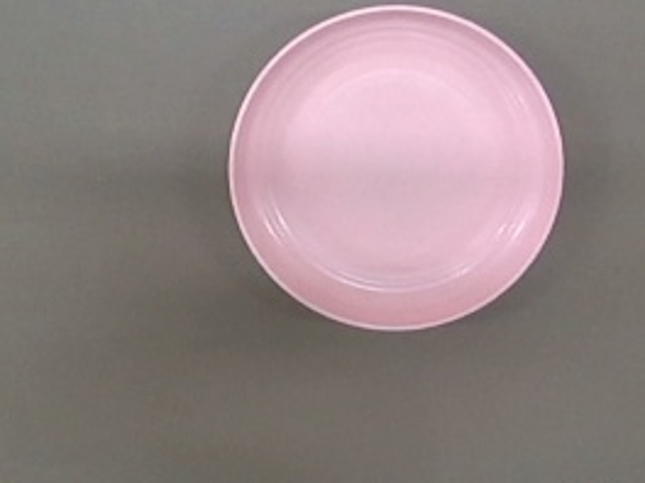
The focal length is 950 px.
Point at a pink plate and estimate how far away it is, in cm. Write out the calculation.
Location: (397, 169)
Edges: (228, 168), (563, 168)
Apparent size = 563 − 228 = 335 px
Actual size ≈ 19.8 cm
Depth = focal length × actual size ÷ apparent size = 950 × 19.8 ÷ 335 = 56.1 cm
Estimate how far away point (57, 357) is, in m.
0.607
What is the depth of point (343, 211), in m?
0.583
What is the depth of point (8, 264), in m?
0.594
